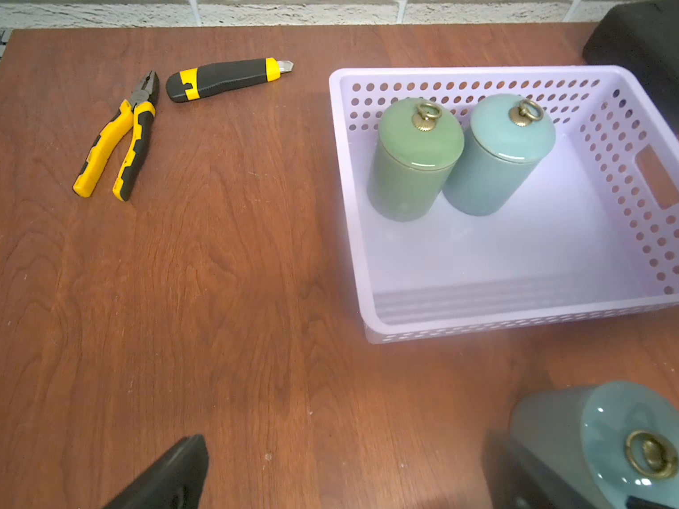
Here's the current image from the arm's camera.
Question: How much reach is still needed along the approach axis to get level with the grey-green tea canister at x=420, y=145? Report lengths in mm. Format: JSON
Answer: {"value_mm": 217}

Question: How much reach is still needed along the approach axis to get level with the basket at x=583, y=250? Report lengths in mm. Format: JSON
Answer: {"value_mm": 248}

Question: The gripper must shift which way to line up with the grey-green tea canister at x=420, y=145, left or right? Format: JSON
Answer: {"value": "right"}

